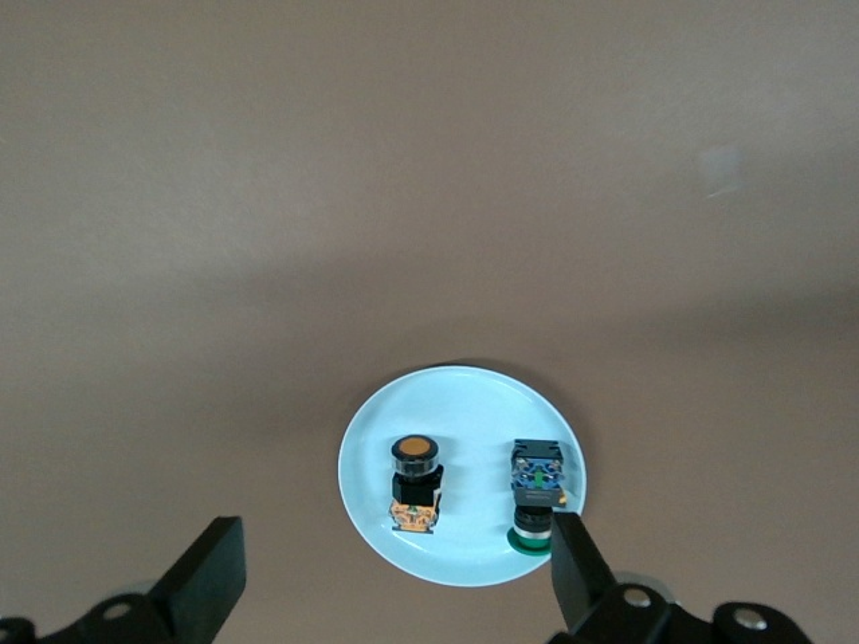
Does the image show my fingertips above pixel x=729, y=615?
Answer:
yes
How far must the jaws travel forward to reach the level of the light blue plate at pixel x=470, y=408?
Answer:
0.220 m
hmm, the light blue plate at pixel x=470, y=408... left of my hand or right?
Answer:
right
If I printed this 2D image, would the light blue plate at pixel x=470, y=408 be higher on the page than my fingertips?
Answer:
yes
